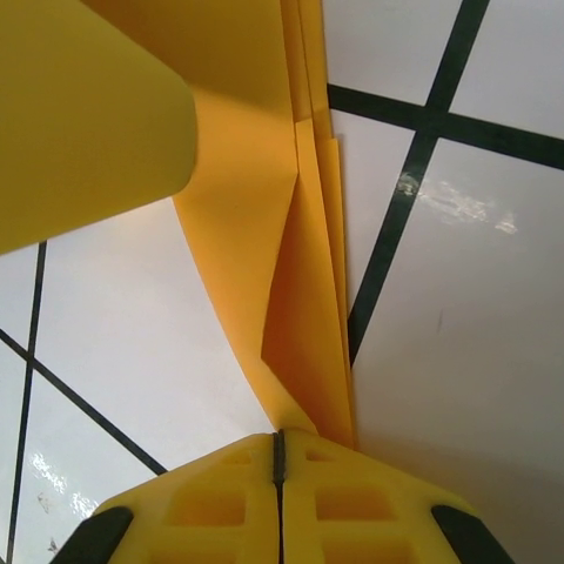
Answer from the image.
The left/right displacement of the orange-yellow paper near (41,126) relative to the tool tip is 26 mm left.
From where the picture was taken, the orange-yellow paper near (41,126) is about 48 mm away.
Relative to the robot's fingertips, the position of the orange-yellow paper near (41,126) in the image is higher.
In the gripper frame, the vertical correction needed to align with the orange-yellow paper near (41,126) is 66 mm up.
